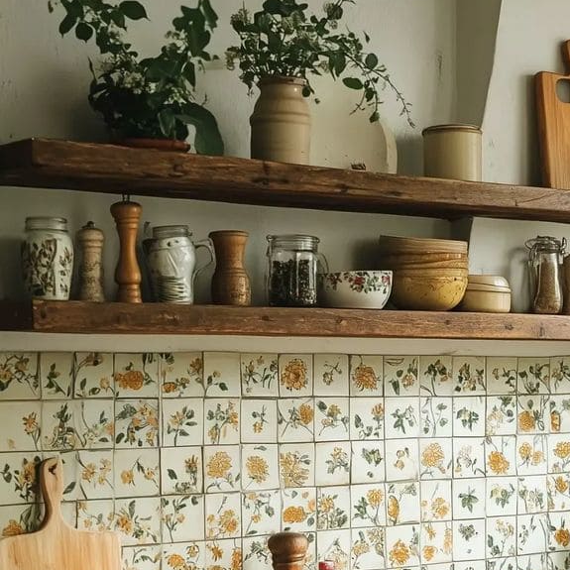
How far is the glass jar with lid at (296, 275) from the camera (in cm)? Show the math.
Edge pixels: (296, 233), (296, 307)
Actual size ≈ 15.8 cm
Apparent size = 307 − 233 = 74 px
Focal length ≈ 1230 px
Distance from the camera = focal length × actual size / apparent size = 1230 × 15.8 / 74 = 262.6 cm
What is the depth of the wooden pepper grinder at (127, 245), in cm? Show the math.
Edge pixels: (125, 199), (125, 303)
Actual size ≈ 21.1 cm
Apparent size = 303 − 199 = 104 px
Distance from the camera = focal length × actual size / apparent size = 1230 × 21.1 / 104 = 249.5 cm
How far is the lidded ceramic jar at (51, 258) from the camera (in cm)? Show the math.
Edge pixels: (47, 216), (47, 300)
Actual size ≈ 16.2 cm
Apparent size = 300 − 216 = 84 px
Distance from the camera = focal length × actual size / apparent size = 1230 × 16.2 / 84 = 237.2 cm
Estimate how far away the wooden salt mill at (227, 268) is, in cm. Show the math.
Edge pixels: (228, 229), (231, 307)
Actual size ≈ 16.2 cm
Apparent size = √((231 − 228)² + (307 − 229)²) = 78 px
Distance from the camera = focal length × actual size / apparent size = 1230 × 16.2 / 78 = 255.5 cm
